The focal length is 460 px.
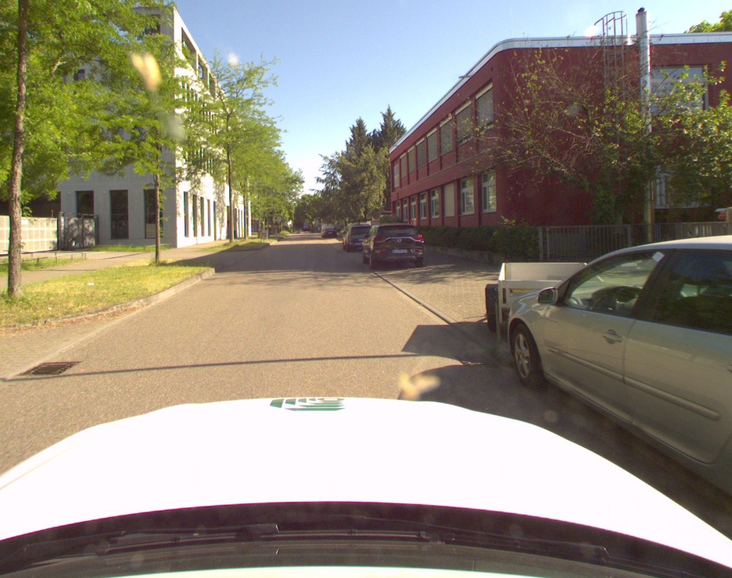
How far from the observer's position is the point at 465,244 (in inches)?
761

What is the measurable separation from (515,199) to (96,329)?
16424 mm

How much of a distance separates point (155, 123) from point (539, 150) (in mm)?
13027

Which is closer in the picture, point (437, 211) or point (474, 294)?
point (474, 294)

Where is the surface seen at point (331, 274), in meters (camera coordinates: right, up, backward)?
(-1.15, 0.47, -14.62)

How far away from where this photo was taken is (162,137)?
1667cm

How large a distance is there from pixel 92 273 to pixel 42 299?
6257mm

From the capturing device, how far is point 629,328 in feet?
10.5

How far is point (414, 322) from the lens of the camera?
7.53m

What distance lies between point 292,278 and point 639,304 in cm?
1101

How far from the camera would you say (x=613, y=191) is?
1946cm

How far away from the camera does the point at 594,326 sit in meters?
3.61

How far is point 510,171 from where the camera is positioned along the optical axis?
18.9m

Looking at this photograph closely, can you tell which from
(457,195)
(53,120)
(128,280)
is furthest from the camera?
(457,195)

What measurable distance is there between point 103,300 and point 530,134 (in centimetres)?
1541

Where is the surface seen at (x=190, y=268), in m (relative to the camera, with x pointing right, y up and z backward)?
(-6.04, 0.64, -15.01)

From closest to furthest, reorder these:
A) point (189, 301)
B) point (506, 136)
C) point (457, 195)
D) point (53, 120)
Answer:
point (53, 120)
point (189, 301)
point (506, 136)
point (457, 195)

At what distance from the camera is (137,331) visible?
6.71m

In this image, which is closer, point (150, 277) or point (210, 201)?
point (150, 277)

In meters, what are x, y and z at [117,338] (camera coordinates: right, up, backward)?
(-3.65, -0.73, -6.38)

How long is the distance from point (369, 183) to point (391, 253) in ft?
133

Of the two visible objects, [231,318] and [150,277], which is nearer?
[231,318]

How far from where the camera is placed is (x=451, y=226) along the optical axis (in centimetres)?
2357
